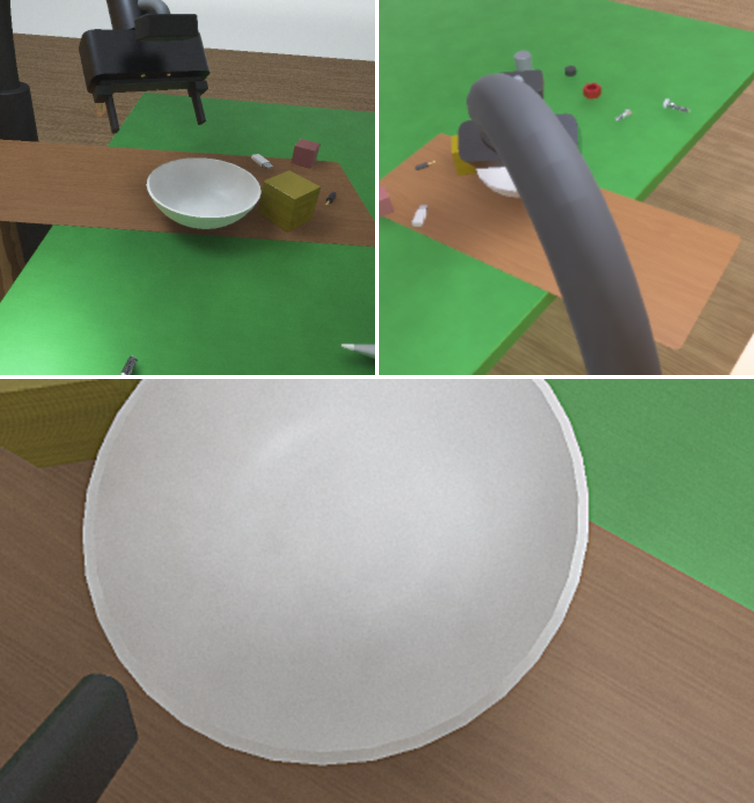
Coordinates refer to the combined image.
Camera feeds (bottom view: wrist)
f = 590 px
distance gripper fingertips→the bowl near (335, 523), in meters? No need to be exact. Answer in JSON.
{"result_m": 0.12}
